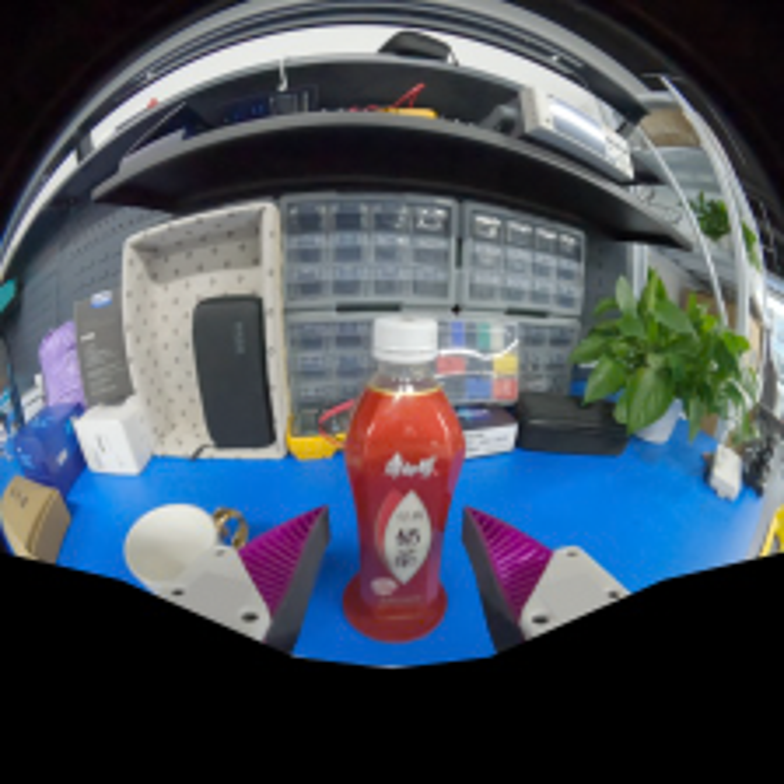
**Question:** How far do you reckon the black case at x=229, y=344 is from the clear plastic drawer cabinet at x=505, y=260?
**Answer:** roughly 451 mm

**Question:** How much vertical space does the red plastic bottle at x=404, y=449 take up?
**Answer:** roughly 226 mm

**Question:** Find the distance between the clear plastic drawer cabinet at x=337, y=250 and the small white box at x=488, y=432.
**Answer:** roughly 350 mm

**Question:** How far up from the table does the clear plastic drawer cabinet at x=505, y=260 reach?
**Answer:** roughly 369 mm

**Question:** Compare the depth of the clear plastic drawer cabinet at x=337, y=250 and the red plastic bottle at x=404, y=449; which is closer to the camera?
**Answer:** the red plastic bottle

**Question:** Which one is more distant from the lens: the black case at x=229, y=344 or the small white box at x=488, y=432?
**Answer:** the small white box

